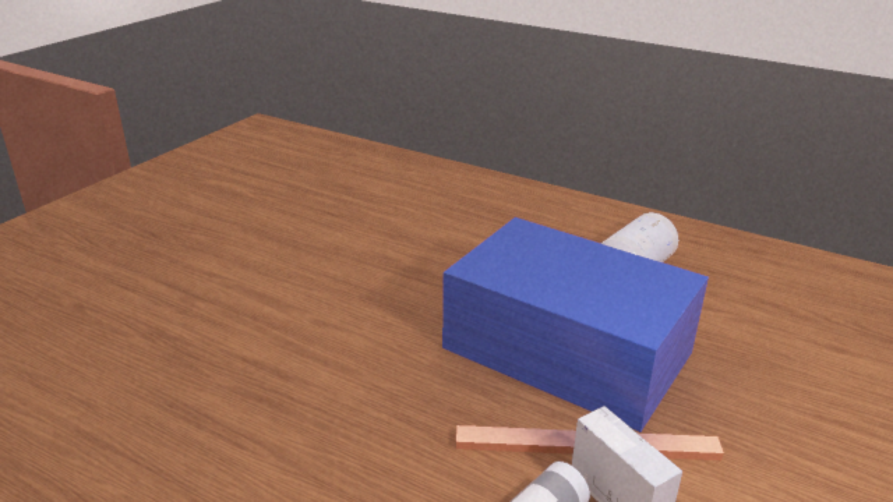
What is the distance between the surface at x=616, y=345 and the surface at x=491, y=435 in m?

0.154

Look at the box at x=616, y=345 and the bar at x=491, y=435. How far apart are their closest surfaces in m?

0.011

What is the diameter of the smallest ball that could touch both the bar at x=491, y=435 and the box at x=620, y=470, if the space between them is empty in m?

0.009

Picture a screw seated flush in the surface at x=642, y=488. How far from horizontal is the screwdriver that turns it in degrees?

1

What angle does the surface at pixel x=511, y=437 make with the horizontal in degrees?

2

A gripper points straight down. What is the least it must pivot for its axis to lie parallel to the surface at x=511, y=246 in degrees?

90

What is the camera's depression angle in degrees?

30

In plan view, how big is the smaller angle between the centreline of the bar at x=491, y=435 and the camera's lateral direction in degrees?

3

